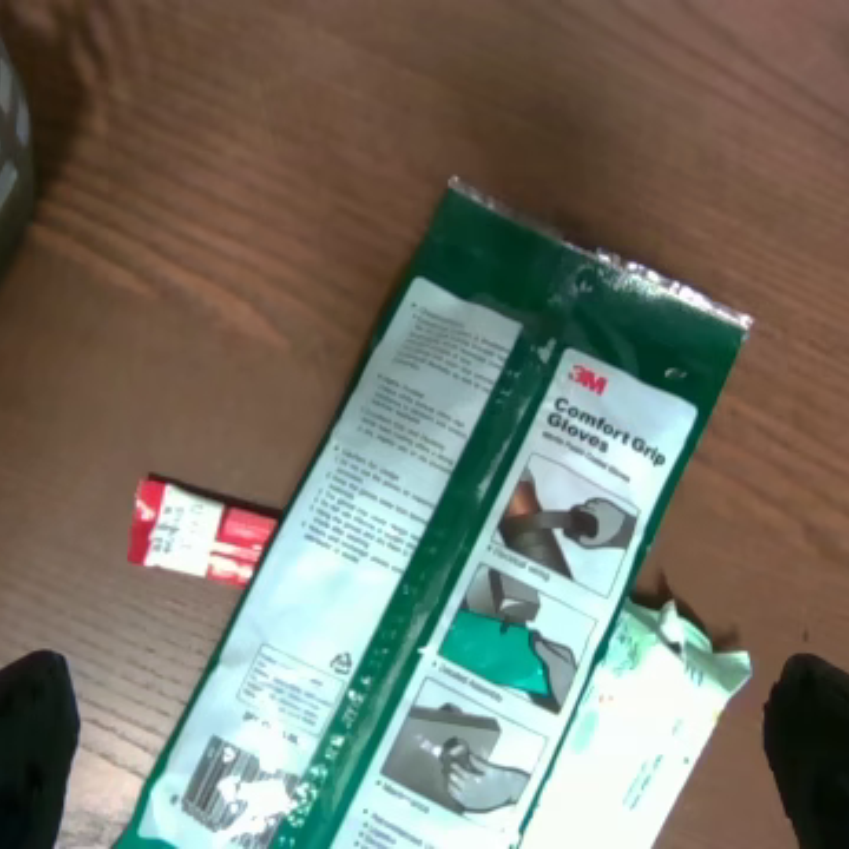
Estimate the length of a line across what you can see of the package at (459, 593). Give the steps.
Physical size ≈ 13.1 cm
Edge pixels: (287, 512), (596, 658)
Size in pixels = √((596 − 287)² + (658 − 512)²) = 342 px
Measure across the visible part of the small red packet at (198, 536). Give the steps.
Physical size ≈ 3.4 cm
Edge pixels: (187, 574), (211, 493)
Size in pixels = √((211 − 187)² + (574 − 493)²) = 84 px
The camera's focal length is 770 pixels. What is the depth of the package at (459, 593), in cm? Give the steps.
Distance from the camera = focal length × physical size / size in pixels = 770 × 13.1 / 342 = 29.5 cm
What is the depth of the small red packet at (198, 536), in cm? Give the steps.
Distance from the camera = focal length × physical size / size in pixels = 770 × 3.4 / 84 = 31.2 cm
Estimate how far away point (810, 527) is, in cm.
34.3
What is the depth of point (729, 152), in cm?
36.2
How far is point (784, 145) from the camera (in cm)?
36.5
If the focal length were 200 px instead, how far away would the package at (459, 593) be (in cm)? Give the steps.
Distance from the camera = focal length × physical size / size in pixels = 200 × 13.1 / 342 = 7.7 cm
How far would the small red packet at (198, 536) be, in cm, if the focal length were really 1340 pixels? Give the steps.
Distance from the camera = focal length × physical size / size in pixels = 1340 × 3.4 / 84 = 54.2 cm
